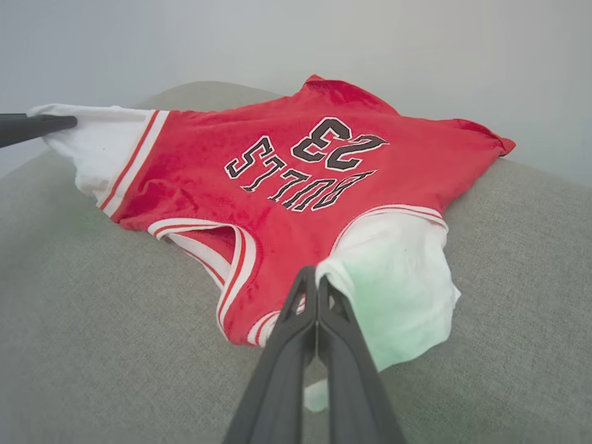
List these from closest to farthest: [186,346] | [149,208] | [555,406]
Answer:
[555,406], [186,346], [149,208]

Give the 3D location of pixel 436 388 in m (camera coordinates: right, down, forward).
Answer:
(0.086, 0.102, 0.180)

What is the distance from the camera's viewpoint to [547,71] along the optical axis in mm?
408

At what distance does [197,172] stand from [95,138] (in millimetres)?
103

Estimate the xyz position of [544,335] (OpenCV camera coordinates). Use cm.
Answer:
(16.4, 7.5, 18.9)

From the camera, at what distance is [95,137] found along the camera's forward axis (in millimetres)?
311

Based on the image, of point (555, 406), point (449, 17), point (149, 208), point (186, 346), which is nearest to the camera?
point (555, 406)

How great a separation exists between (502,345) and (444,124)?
10.53 inches

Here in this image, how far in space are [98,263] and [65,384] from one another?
0.344ft

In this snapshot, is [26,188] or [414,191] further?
[26,188]

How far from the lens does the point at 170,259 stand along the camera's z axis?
28.0cm

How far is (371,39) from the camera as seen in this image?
1.738 ft

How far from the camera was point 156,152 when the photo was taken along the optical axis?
0.320 metres

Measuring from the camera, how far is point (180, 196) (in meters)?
0.305

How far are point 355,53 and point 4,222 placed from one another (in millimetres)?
591

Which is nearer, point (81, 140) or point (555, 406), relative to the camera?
point (555, 406)

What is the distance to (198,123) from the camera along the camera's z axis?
35.0cm

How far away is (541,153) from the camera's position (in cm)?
48.2

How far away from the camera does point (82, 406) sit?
0.219 metres

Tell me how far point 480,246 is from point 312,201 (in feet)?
0.479

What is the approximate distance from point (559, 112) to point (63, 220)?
0.683 metres

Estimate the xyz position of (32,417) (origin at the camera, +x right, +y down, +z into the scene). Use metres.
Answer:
(-0.195, 0.145, 0.225)

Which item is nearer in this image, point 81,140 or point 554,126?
point 81,140
